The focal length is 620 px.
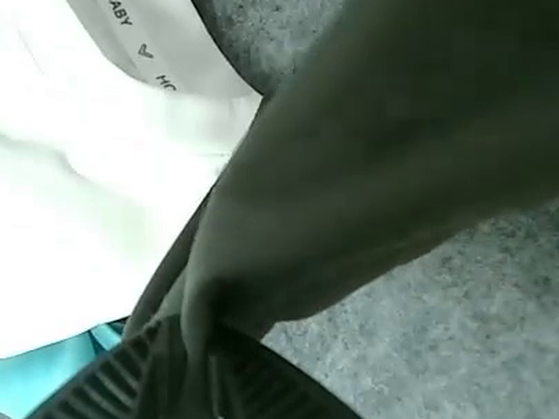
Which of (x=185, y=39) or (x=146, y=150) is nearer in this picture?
(x=146, y=150)

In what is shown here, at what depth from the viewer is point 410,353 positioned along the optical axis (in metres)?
0.207

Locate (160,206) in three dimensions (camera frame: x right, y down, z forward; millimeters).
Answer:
(-37, -1, 193)

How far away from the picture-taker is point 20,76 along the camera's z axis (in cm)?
17.6

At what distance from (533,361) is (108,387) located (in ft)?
0.465

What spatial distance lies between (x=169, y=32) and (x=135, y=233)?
0.068 meters

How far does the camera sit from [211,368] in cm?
11.9

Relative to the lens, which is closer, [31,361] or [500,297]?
[500,297]

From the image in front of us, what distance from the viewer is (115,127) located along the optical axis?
7.09 inches

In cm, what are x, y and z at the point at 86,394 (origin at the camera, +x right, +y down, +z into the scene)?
(-3.2, 3.1, 10.1)

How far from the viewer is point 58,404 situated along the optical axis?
0.321ft

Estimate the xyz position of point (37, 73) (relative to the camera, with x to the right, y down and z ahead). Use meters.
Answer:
(-0.069, -0.039, 0.176)

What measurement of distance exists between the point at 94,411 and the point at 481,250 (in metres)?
0.139

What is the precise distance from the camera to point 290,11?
8.48 inches

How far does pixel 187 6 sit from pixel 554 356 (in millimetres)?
161

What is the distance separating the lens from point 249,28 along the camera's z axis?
22.0 cm

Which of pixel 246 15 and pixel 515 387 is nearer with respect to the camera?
pixel 515 387

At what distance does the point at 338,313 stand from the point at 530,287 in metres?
0.060

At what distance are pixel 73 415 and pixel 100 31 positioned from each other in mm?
123

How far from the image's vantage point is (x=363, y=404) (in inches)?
8.36

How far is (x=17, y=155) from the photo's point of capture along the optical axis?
183mm
